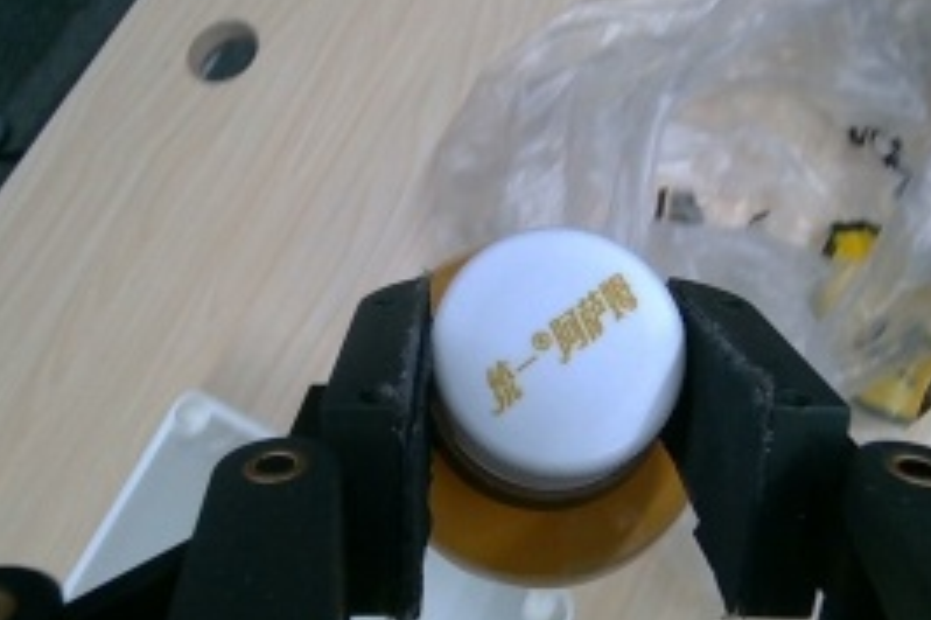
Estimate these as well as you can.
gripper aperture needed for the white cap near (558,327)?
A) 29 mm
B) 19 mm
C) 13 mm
A
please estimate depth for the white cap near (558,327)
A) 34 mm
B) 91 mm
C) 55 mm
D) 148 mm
B
